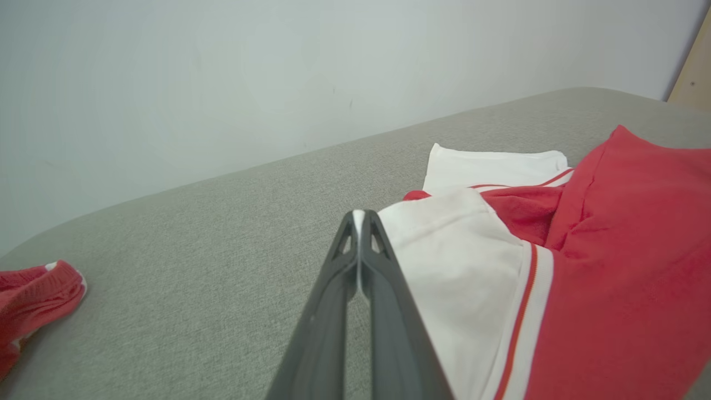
Question: Quick one: depth of pixel (200,78)? A rough figure will do.
Answer: about 19 inches

Question: quick check: pixel (197,369) or pixel (615,18) closer to cam?
Answer: pixel (197,369)

Question: Guess how far pixel (590,307) is from the lens. A rough figure will do.
Answer: about 6 inches

Question: Give me the direct distance from pixel (241,284) to pixel (615,18). A rough figure will do.
Answer: about 45 inches

Question: Find the depth of pixel (571,121). A rough figure will do.
Answer: about 16 inches

Question: Find the depth of pixel (241,284). A rough figure will do.
Answer: about 8 inches

Question: Range to pixel (556,325)? A rough figure will do.
Answer: about 5 inches

Question: From pixel (556,325), how far is pixel (197,369)? A rough figure will do.
Answer: about 8 inches

